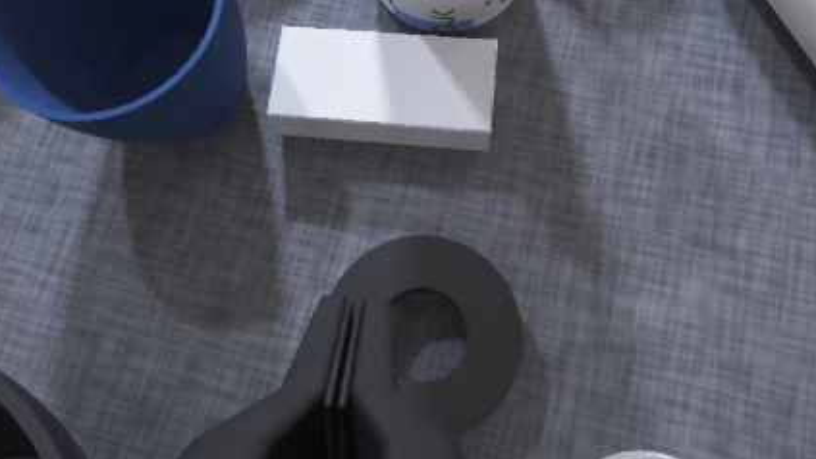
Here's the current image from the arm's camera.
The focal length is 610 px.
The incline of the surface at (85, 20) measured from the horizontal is 75°.
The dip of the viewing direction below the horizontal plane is 78°.
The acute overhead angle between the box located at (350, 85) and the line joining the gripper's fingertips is 5°.
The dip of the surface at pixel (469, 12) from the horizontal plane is 90°.
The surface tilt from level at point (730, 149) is 0°.
